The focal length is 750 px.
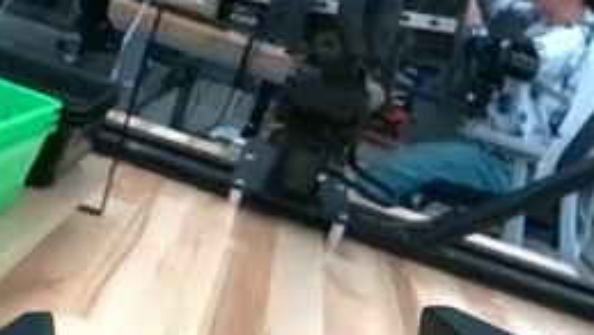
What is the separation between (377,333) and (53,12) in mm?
2461

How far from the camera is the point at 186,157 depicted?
0.815 metres

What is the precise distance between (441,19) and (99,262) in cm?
30.6

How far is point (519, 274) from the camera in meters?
0.827

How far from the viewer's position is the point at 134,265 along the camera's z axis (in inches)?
21.52

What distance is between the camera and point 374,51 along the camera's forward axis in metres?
0.572

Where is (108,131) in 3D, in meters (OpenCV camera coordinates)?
(-0.206, -0.039, 0.793)

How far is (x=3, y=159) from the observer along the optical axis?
1.283ft

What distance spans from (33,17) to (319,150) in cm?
231.3

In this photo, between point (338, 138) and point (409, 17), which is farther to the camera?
point (338, 138)

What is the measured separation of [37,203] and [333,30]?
260 millimetres

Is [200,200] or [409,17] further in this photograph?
[200,200]

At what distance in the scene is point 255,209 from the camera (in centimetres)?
76.5

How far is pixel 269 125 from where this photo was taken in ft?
2.550

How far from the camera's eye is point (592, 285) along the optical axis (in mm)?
877

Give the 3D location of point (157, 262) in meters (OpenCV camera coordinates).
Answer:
(-0.109, 0.073, 0.562)

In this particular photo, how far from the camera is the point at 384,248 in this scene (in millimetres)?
796

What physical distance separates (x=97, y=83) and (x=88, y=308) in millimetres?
197

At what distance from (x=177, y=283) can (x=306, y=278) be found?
0.440 ft

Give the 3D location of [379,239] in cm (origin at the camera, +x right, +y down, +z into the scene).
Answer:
(8.2, 7.6, 79.7)
